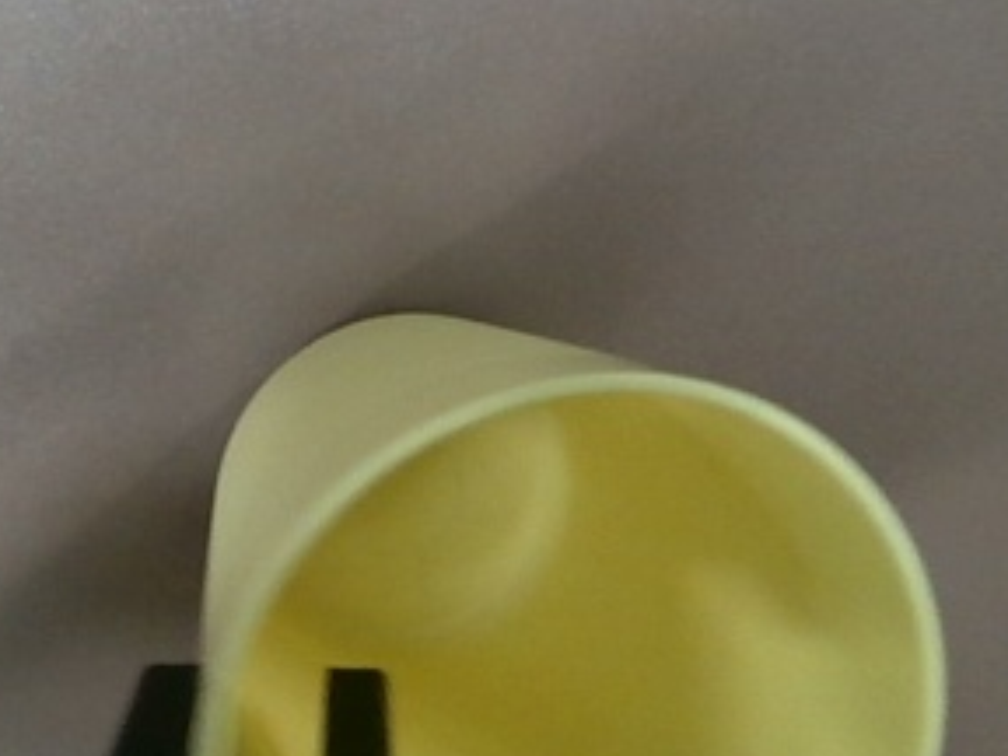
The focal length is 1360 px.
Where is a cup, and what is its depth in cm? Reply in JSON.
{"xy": [645, 621], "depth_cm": 18.5}
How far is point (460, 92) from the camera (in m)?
0.214
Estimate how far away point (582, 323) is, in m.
0.221
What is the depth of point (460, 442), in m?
0.213
